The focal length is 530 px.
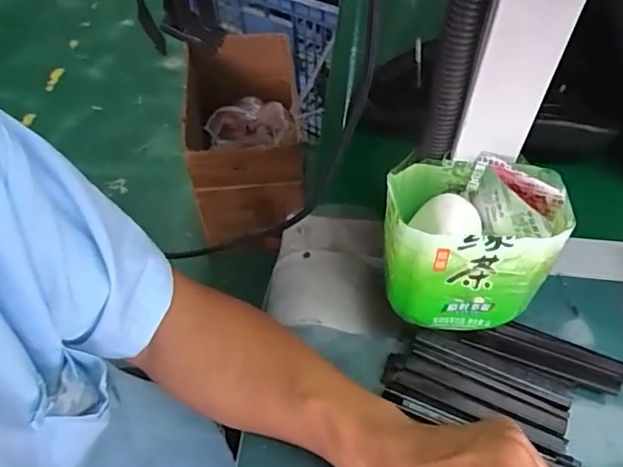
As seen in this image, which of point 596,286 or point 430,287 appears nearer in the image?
point 430,287

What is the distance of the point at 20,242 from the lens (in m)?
0.266

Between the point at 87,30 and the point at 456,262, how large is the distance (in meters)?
2.163

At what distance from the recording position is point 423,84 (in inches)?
21.77

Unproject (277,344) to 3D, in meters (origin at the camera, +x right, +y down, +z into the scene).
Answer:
(-0.023, 0.074, 0.350)

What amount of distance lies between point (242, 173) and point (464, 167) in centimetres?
81.5

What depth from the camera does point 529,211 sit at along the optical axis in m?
0.305

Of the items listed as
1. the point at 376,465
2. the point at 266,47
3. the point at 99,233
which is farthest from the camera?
the point at 266,47

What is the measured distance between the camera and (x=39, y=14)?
2.058 metres

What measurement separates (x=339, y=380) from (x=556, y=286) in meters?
0.221

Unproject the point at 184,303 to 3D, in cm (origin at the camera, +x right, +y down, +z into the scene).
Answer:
(-8.9, 4.9, 36.7)

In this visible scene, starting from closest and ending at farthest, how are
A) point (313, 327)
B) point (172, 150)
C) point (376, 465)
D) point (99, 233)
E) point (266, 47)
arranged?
1. point (376, 465)
2. point (99, 233)
3. point (313, 327)
4. point (266, 47)
5. point (172, 150)

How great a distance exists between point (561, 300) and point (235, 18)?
129.4 cm

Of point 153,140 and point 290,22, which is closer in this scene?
point 290,22

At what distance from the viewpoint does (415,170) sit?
0.358m

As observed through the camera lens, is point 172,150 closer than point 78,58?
Yes

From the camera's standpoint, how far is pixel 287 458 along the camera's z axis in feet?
1.177

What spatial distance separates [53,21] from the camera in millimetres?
2069

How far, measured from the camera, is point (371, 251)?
456 millimetres

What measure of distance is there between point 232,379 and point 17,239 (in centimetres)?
15.3

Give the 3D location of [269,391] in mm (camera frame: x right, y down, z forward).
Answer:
(-27, 99, 329)

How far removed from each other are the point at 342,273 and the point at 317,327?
56 mm

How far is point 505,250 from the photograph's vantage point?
30.9cm
